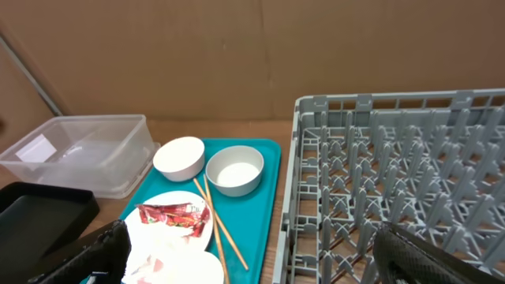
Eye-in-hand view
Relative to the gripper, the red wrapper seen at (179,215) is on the left.
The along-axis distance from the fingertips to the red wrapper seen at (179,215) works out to twenty-nine centimetres.
